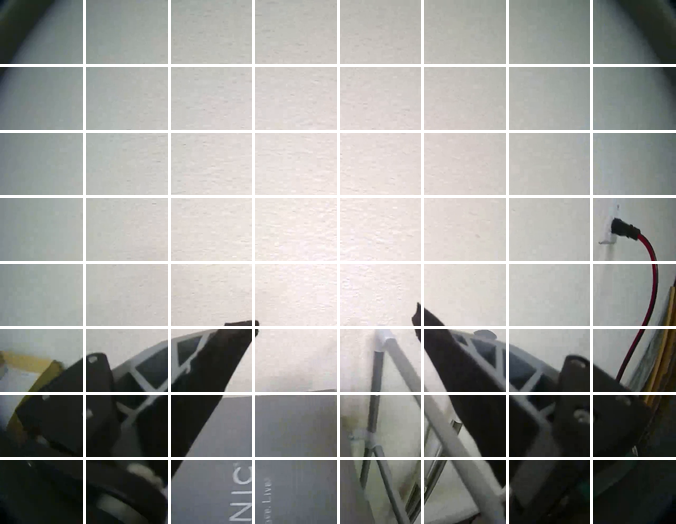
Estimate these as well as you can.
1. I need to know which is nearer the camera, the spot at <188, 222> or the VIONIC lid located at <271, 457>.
VIONIC lid located at <271, 457>
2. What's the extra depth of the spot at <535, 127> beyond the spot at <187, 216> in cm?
3.8
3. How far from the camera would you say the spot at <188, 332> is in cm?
28.7
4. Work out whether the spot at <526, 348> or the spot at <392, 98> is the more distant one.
spot at <526, 348>
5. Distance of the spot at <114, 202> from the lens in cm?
23.0
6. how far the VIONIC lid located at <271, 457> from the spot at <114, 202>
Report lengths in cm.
28.7
